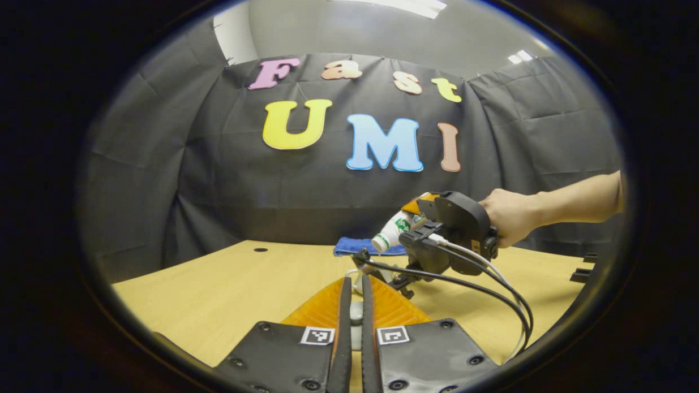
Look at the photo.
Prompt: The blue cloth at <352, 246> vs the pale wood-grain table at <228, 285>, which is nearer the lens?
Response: The pale wood-grain table.

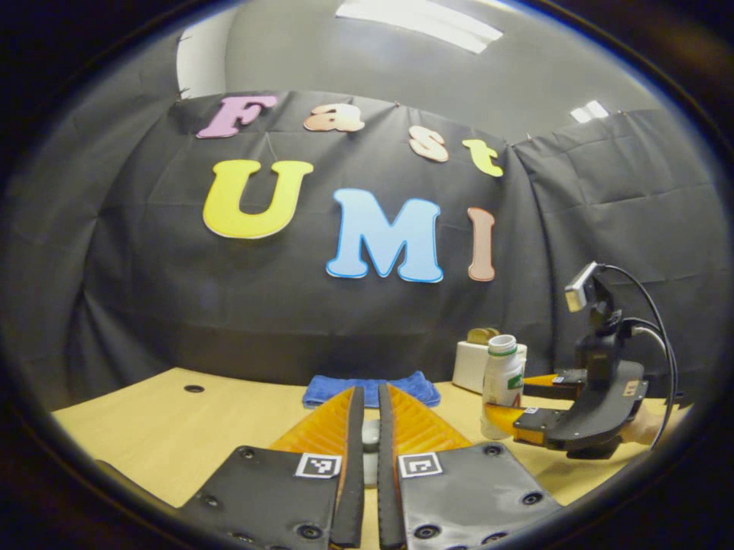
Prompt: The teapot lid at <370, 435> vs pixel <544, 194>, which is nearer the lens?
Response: The teapot lid at <370, 435>.

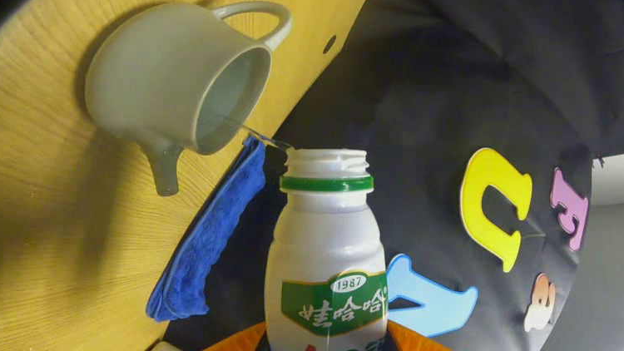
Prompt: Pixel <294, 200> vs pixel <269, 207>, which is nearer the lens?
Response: Pixel <294, 200>.

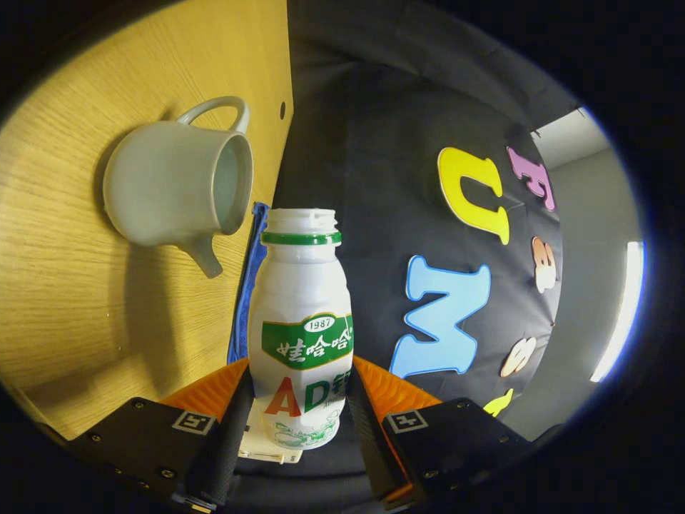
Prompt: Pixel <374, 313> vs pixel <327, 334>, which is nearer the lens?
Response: Pixel <327, 334>.

